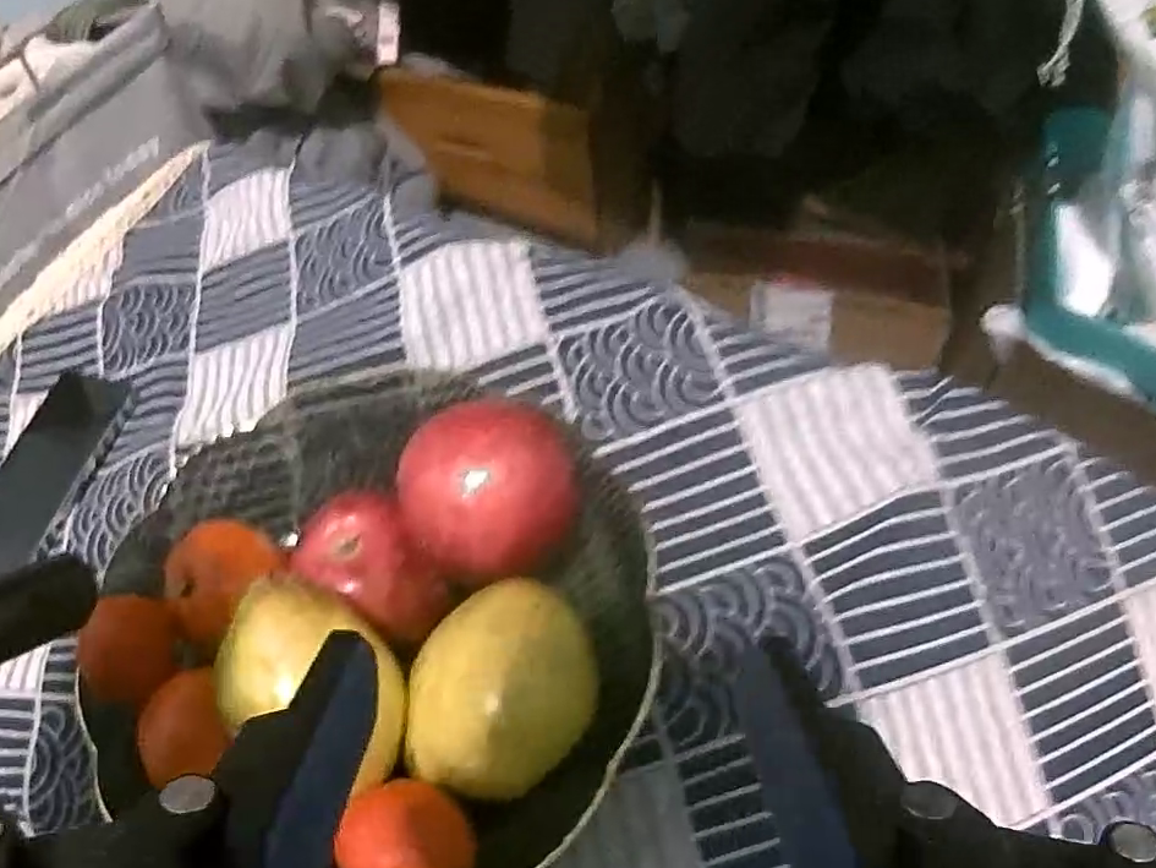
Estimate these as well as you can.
[request] Pushing the bowl at (x=339, y=435) from its left side in the image, would it travel toward the middle or the edge of the photo?
[reply] the middle
[request] Scanning the photo from top to bottom, which of the dark red apple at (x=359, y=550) or the yellow pear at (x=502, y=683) would you reach last?
[reply] the yellow pear
